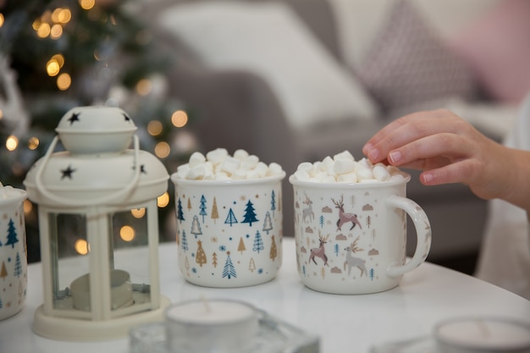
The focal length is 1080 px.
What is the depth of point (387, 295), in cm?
87.5
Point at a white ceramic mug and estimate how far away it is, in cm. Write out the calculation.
Pixel: (356, 234)
Opposite edges: (295, 233), (430, 236)
Apparent size = √((430 − 295)² + (236 − 233)²) = 135 px
Physical size ≈ 10.9 cm
Depth = focal length × physical size / apparent size = 1080 × 10.9 / 135 = 87.2 cm
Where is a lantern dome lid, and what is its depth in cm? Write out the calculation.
Pixel: (95, 162)
Opposite edges: (29, 171), (157, 159)
Apparent size = √((157 − 29)² + (171 − 159)²) = 129 px
Physical size ≈ 9.4 cm
Depth = focal length × physical size / apparent size = 1080 × 9.4 / 129 = 78.7 cm
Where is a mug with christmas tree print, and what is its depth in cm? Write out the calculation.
Pixel: (229, 230)
Opposite edges: (223, 287), (234, 179)
Apparent size = √((234 − 223)² + (287 − 179)²) = 109 px
Physical size ≈ 9.0 cm
Depth = focal length × physical size / apparent size = 1080 × 9.0 / 109 = 89.2 cm
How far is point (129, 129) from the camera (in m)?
0.80
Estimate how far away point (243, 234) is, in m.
0.89
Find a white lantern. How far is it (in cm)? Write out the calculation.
Pixel: (96, 228)
Opposite edges: (96, 339), (98, 107)
Apparent size = √((98 − 96)² + (339 − 107)²) = 232 px
Physical size ≈ 17.1 cm
Depth = focal length × physical size / apparent size = 1080 × 17.1 / 232 = 79.6 cm
